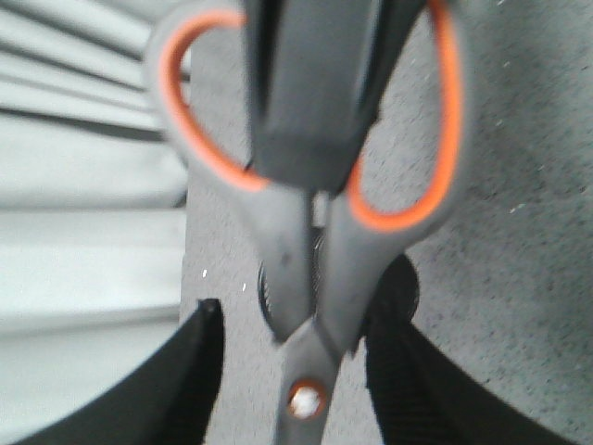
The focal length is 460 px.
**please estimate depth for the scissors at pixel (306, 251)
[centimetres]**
~10.5 cm

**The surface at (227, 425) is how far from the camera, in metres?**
~0.486 m

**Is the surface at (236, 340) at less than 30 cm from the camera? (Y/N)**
N

